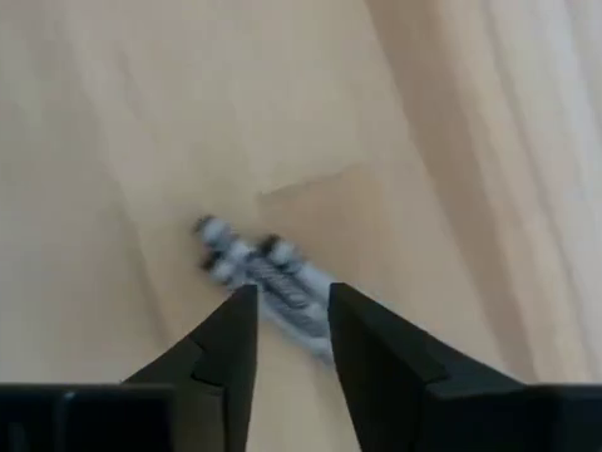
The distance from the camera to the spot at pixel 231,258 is 14.0 centimeters.
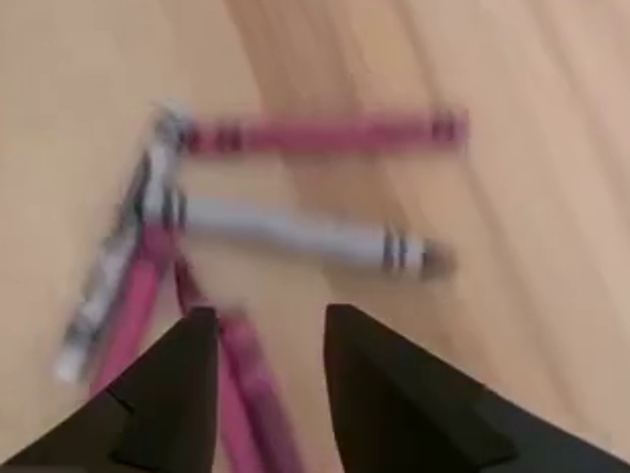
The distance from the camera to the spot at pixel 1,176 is 17.8 centimeters.
